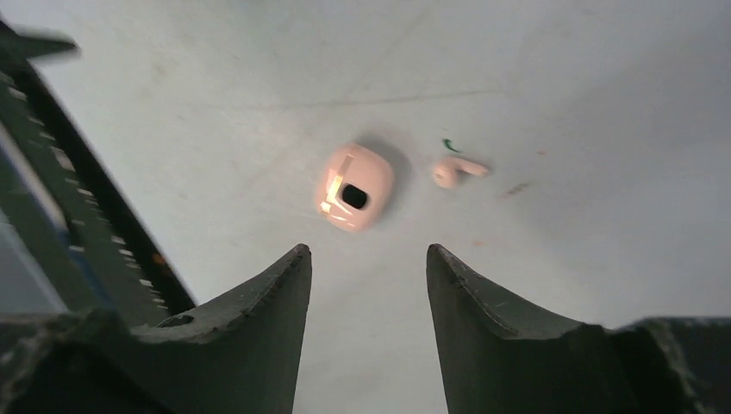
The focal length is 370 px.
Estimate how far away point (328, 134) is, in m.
0.250
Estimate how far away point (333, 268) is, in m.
0.270
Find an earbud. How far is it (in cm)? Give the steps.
Location: (452, 164)
Endpoints: (433, 172), (488, 172)
Size in pixels = 488 - 433 = 55 px
Actual size ≈ 3.2 cm
Depth = focal length × actual size / size in pixels = 370 × 3.2 / 55 = 21.5 cm
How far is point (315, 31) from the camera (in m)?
0.238
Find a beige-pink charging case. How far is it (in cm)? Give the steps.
Location: (356, 181)
Endpoints: (335, 225), (372, 152)
Size in pixels = √((372 - 335)² + (225 - 152)²) = 82 px
Actual size ≈ 5.2 cm
Depth = focal length × actual size / size in pixels = 370 × 5.2 / 82 = 23.5 cm
